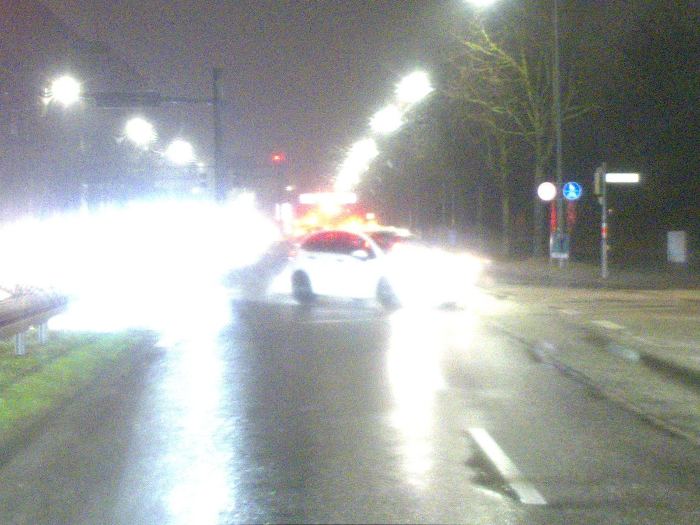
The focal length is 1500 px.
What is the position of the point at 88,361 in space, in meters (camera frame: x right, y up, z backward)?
(-2.57, -0.97, -14.73)

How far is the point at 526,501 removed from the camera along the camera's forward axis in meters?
8.64

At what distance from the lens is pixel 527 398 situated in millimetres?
13692

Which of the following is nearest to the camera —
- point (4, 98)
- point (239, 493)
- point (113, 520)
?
point (113, 520)

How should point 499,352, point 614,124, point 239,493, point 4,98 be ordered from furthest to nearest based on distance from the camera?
1. point 614,124
2. point 4,98
3. point 499,352
4. point 239,493

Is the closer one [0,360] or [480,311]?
[0,360]

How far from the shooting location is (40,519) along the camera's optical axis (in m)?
8.03

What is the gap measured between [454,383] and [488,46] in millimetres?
44194

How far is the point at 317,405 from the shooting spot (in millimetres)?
13238

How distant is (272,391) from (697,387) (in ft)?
13.5

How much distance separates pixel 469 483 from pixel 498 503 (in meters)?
0.71

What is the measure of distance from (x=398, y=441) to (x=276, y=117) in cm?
3156

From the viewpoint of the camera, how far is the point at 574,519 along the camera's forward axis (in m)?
8.10

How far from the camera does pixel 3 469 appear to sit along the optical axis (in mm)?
9250

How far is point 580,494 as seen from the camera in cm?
885

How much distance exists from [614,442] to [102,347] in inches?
276

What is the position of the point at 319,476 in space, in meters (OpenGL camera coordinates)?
(-0.19, -1.33, -9.39)

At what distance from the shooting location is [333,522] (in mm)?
8081

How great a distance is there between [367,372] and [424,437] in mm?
4476

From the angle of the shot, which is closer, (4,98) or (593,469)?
(593,469)

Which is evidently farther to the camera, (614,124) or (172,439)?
(614,124)

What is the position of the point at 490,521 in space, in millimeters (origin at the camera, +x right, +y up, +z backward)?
(751, -1375, -8035)

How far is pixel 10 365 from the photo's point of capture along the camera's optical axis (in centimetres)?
1370
